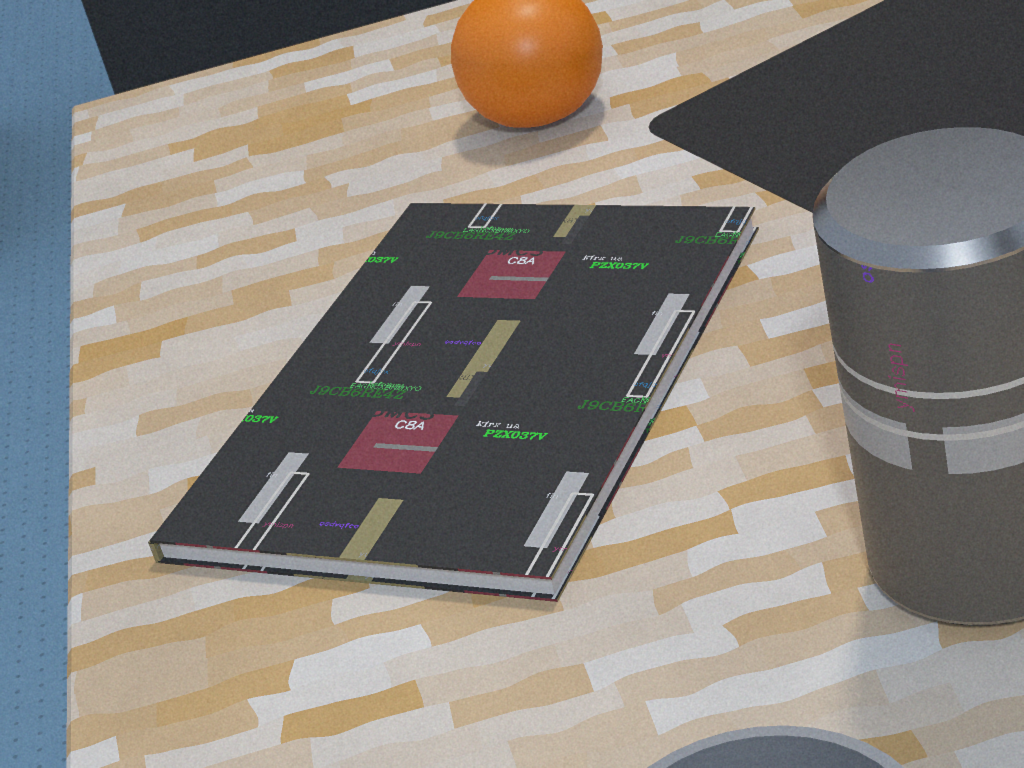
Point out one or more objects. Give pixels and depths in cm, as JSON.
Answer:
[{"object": "book", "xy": [466, 400], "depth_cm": 71.4}]

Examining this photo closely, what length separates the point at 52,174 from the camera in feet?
8.88

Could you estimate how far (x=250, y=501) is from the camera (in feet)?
2.27

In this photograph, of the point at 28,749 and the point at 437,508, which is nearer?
the point at 437,508

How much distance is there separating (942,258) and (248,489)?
0.883ft

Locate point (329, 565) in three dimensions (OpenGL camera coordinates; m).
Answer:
(-0.056, -0.056, -0.665)

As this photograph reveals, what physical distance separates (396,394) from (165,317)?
138 millimetres

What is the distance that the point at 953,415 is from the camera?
1.779ft

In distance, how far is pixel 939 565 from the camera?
1.879 feet

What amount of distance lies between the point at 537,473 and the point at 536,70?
236 millimetres

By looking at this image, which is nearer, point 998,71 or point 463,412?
point 463,412

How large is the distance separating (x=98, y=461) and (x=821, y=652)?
0.927 feet

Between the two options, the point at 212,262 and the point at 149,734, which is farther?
the point at 212,262

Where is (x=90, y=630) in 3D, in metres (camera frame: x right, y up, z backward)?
(-0.131, -0.077, -0.671)

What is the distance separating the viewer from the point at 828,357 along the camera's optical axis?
706 millimetres

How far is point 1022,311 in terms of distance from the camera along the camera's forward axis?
1.728 feet

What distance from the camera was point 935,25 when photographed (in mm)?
885

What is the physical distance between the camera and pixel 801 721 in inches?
22.46
